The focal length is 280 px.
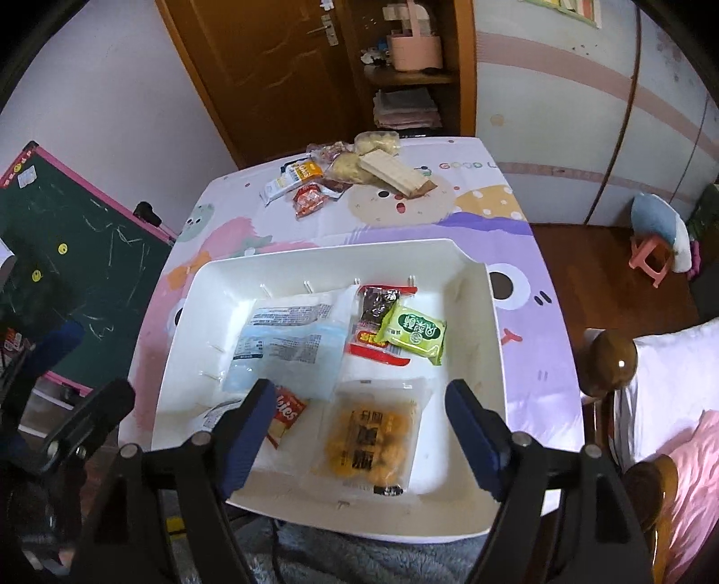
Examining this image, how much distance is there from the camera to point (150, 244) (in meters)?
0.612

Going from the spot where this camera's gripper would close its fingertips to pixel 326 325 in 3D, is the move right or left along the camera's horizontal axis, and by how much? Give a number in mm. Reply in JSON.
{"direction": "left", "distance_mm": 34}

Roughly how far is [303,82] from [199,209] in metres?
1.112

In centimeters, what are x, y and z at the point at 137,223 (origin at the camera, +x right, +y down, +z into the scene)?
(-64.6, -24.8, 57.4)

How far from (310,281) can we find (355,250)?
0.071 metres

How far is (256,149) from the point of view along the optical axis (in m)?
1.435

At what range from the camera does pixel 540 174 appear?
0.877 metres

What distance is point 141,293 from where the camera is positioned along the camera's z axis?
57.2cm

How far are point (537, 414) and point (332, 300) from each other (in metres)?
0.251

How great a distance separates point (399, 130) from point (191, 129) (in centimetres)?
108.2

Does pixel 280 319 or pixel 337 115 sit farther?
pixel 337 115

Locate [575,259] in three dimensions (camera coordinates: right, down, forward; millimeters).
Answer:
(1045, -243, 1018)

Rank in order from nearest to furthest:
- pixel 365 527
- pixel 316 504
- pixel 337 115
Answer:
pixel 365 527, pixel 316 504, pixel 337 115

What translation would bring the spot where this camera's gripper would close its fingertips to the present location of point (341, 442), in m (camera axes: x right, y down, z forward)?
(-0.018, 0.079, 0.091)

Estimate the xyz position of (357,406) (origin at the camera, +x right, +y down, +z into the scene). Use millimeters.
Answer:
(-2, 86, 233)

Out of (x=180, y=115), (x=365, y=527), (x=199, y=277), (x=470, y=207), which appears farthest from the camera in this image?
(x=180, y=115)

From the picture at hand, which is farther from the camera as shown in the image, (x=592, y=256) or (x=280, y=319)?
(x=592, y=256)

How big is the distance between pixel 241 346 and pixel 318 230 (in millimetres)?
213

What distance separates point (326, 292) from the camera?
306 mm

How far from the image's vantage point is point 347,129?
1.348 meters

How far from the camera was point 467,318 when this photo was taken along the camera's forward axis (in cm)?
27.4

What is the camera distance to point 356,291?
29.6cm

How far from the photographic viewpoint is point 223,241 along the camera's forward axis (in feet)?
1.448

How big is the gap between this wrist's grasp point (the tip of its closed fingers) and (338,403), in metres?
0.125

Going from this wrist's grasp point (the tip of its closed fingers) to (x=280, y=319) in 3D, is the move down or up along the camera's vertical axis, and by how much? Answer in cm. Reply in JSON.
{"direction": "up", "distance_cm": 2.6}

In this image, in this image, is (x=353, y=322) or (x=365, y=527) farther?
(x=353, y=322)

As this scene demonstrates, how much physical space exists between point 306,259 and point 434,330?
0.492ft
